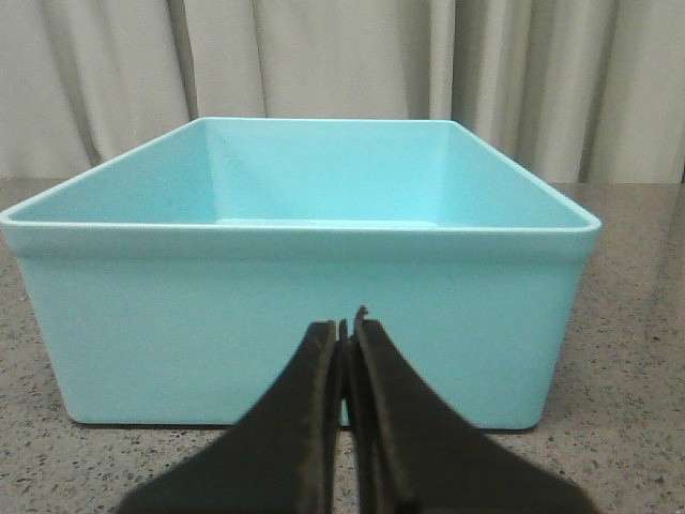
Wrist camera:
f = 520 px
sensor-to-point column 137, row 301 distance ... 8.3 inches
true distance point column 244, row 166 to point column 559, row 406 ... 13.8 inches
camera range to point column 217, row 471 ... 2.3 inches
farther one between point column 651, row 277 and point column 10, row 19 ... point column 10, row 19
lens-to-point column 244, row 166 distance ... 19.8 inches
point column 559, row 406 camera distance ... 10.2 inches
point column 651, row 277 to point column 217, row 471 dist ... 16.9 inches
